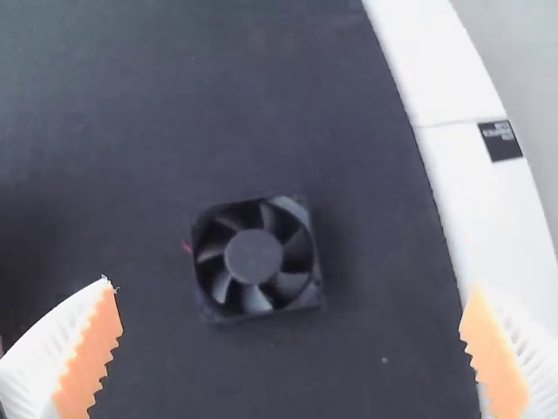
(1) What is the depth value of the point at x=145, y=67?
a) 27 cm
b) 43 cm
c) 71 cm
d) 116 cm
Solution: b
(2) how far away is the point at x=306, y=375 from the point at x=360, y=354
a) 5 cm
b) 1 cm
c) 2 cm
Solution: a
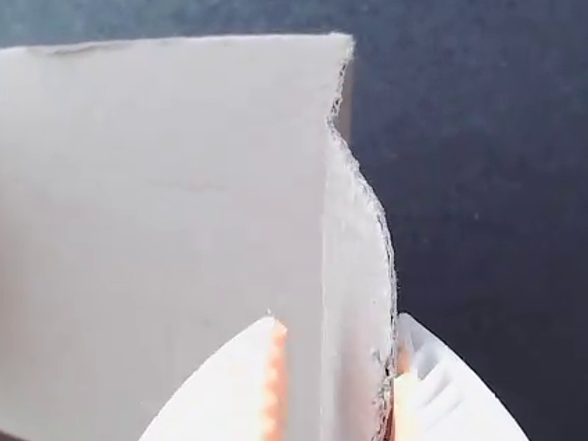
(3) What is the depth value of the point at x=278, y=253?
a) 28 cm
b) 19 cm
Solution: b
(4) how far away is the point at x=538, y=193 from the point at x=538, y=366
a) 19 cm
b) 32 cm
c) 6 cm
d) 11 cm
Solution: c
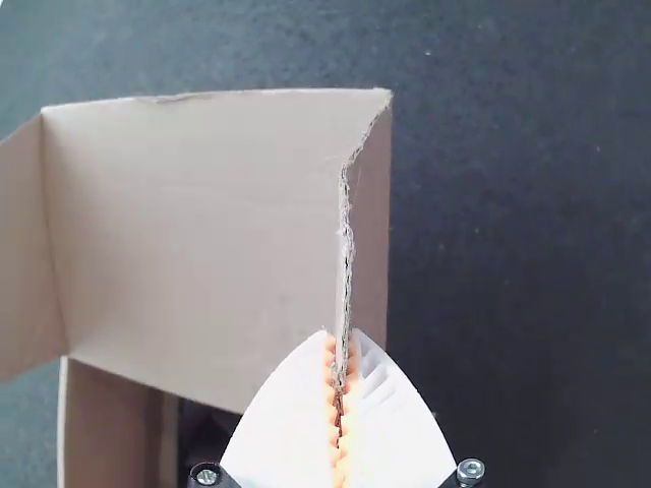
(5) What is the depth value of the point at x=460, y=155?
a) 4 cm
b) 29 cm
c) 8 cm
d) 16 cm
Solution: b
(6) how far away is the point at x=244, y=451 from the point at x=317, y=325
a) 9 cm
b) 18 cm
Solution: a
